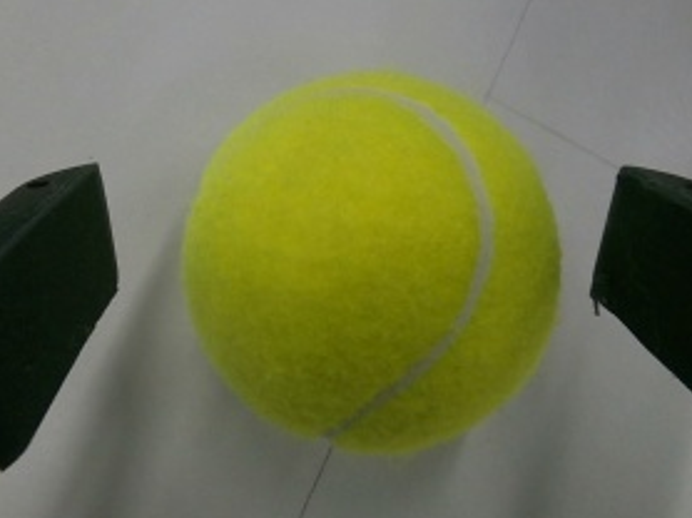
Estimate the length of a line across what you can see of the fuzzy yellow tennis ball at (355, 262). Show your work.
Physical size: about 5.8 cm
Opposite edges: (185, 262), (558, 262)
Size in the image = 558 - 185 = 373 px
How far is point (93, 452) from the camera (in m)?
0.12
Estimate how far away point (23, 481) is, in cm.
11.3
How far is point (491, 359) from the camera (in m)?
0.08
